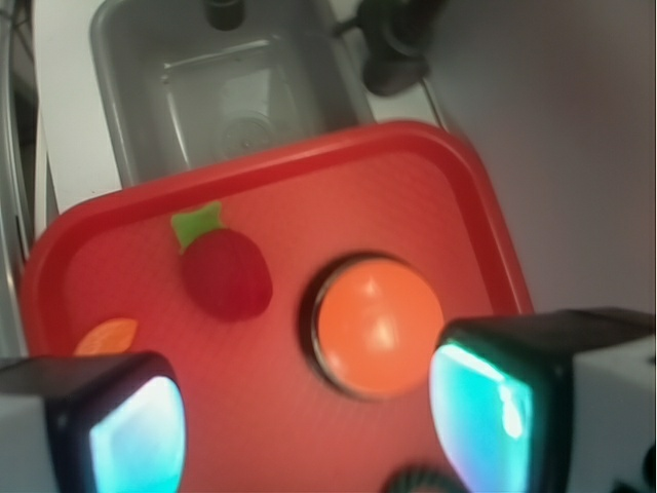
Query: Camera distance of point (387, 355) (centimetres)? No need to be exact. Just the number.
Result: 18
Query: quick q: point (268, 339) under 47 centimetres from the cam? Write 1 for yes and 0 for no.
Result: 1
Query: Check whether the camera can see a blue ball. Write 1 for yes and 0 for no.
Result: 0
